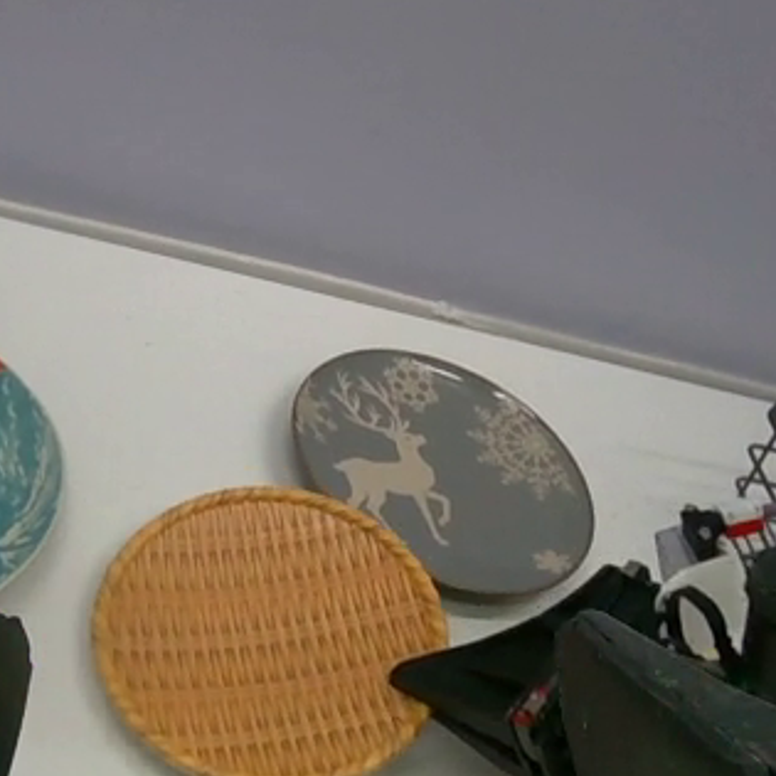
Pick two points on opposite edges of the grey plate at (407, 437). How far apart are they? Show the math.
Actual span ≈ 21.1 cm
Edges: (318, 368), (576, 566)
Apparent span = √((576 − 318)² + (566 − 368)²) = 325 px
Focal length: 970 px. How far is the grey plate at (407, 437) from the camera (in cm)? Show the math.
Depth = focal length × actual span ÷ apparent span = 970 × 21.1 ÷ 325 = 63.0 cm
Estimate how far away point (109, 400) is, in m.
0.58
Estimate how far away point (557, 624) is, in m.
0.45
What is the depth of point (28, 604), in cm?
46.7
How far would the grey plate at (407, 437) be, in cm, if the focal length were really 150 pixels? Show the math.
Depth = focal length × actual span ÷ apparent span = 150 × 21.1 ÷ 325 = 9.7 cm
